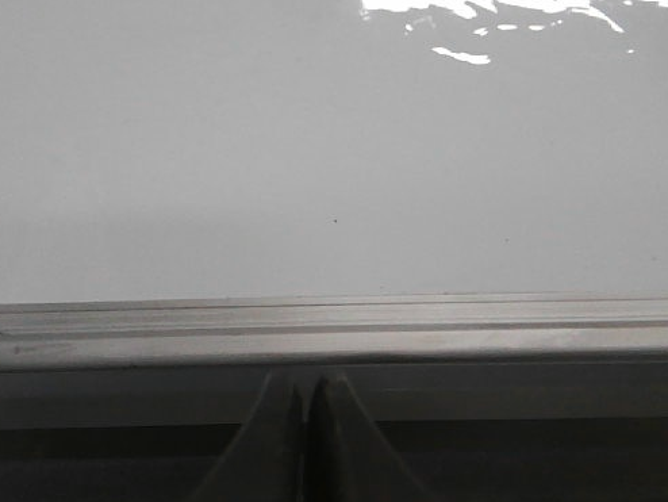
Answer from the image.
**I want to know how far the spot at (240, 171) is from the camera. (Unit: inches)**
around 8.0 inches

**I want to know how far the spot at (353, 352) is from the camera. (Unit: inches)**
around 7.3 inches

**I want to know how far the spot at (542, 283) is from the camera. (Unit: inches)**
around 8.1 inches

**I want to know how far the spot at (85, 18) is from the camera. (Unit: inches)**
around 8.2 inches

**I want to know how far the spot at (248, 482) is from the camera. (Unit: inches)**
around 3.1 inches

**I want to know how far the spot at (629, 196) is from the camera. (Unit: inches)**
around 8.3 inches

